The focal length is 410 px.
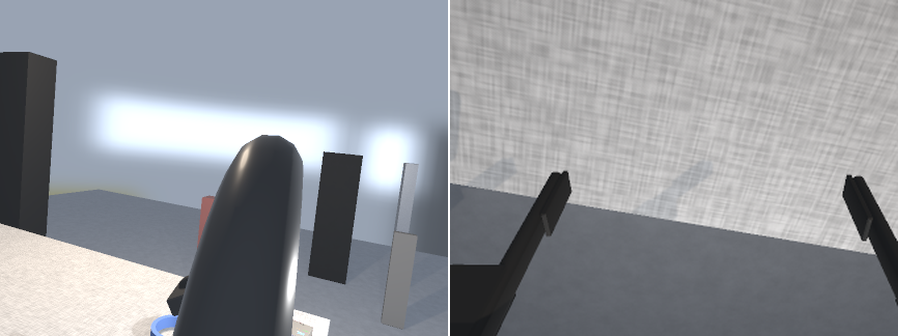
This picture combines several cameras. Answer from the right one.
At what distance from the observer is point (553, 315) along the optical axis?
152.5 centimetres

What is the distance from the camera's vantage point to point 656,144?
224 millimetres

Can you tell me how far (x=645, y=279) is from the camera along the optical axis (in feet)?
4.635

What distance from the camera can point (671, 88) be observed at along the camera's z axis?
8.11 inches

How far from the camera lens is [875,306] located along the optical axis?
1.447 metres

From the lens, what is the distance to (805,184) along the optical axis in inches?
9.23

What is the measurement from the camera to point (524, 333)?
1585 mm
